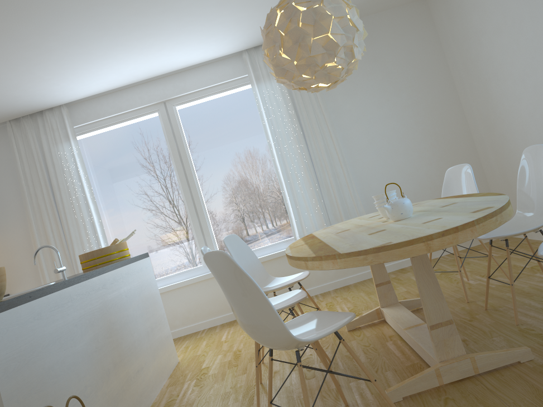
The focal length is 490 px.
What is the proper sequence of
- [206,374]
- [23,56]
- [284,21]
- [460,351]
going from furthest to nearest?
[23,56] → [206,374] → [284,21] → [460,351]

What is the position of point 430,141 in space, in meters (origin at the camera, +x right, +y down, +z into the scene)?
(1.70, -0.66, 5.25)

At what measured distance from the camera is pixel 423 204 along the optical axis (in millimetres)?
3300

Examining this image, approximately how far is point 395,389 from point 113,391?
5.03 ft

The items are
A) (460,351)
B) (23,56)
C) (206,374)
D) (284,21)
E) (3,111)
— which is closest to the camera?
(460,351)

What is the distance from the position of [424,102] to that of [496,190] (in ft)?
3.85

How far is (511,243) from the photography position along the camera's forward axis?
15.8 feet

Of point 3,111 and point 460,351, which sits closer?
point 460,351

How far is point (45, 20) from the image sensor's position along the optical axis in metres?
3.38

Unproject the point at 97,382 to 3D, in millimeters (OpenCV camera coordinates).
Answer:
(-903, 929, 2621)

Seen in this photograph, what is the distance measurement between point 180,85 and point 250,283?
152 inches

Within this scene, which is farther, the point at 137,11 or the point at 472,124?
the point at 472,124

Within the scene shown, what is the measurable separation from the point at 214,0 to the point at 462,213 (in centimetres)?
266

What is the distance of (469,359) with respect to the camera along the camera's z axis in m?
2.26

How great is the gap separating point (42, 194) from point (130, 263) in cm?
213

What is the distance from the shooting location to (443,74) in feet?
17.2

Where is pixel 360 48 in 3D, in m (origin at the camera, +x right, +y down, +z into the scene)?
(0.53, -0.92, 2.87)

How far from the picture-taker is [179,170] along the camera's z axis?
210 inches

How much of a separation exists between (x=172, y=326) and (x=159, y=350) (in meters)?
1.50

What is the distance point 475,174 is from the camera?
17.2ft

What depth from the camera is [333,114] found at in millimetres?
5266

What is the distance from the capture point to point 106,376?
2.75 meters
